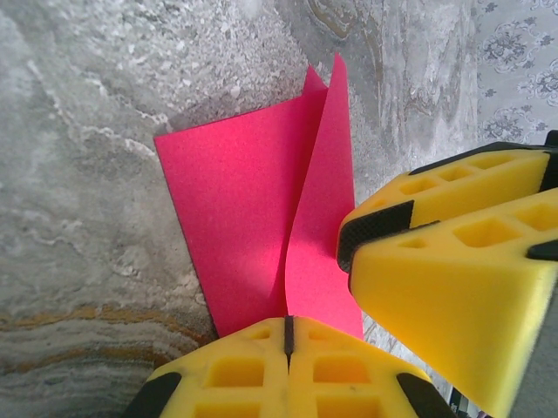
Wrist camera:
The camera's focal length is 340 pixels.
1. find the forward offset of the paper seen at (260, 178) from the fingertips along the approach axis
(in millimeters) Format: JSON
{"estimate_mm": 17}
